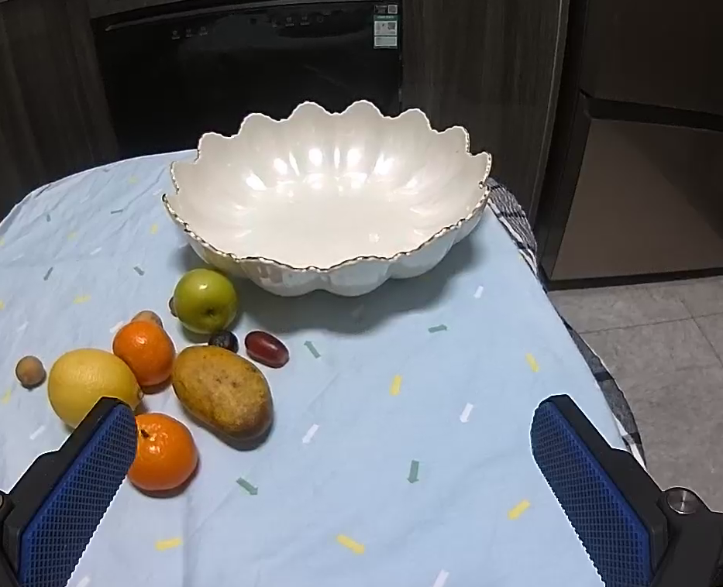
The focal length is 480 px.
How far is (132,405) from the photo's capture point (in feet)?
0.89

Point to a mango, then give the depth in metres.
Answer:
(222, 393), 0.269 metres

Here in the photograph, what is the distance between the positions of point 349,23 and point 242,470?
30.55 inches

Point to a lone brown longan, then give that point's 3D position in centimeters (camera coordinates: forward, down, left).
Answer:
[31, 371], at (29.1, 6.3, 24.3)

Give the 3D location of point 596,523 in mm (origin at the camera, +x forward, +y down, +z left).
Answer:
(76, 45, -45)

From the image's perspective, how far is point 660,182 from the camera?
886mm

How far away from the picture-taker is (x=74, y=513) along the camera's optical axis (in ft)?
0.24

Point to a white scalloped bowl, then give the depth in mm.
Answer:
(328, 200), 472 mm

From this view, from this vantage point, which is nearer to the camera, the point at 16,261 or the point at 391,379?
the point at 391,379

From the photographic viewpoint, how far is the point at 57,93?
68.9 cm

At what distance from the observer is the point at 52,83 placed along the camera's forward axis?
0.66 metres

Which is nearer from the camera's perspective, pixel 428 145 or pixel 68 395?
pixel 68 395

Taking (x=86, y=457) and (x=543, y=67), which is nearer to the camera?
(x=86, y=457)

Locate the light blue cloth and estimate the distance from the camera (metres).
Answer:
(328, 542), 0.229 metres

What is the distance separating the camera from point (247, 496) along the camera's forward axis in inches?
9.78

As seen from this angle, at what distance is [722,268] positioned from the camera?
3.678ft

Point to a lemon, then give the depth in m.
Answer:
[89,386], 0.254 m

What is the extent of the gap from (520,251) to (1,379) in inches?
17.96

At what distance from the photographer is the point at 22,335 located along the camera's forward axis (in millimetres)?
332

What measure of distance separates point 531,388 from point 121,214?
1.434 ft

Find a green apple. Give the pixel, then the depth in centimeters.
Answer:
[205,300], 32.4 centimeters

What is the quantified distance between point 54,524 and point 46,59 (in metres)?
0.88

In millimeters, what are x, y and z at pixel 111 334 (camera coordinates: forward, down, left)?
(342, 36, 198)
